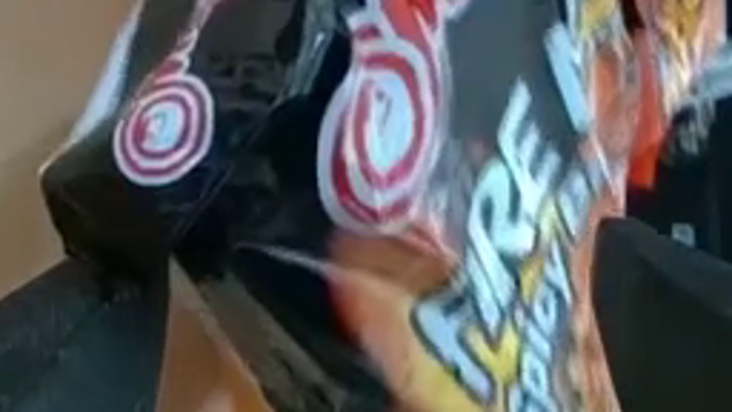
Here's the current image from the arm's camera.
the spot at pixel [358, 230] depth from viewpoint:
95 millimeters
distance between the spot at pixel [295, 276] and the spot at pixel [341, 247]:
5 millimeters
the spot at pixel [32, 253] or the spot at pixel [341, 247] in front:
The spot at pixel [341, 247]
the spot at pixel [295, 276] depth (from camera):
94 millimeters
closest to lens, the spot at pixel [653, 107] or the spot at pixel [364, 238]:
The spot at pixel [364, 238]
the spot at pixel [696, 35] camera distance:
354 millimeters
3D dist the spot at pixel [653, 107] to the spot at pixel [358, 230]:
246 millimeters
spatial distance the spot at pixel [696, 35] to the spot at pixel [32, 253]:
285 millimeters
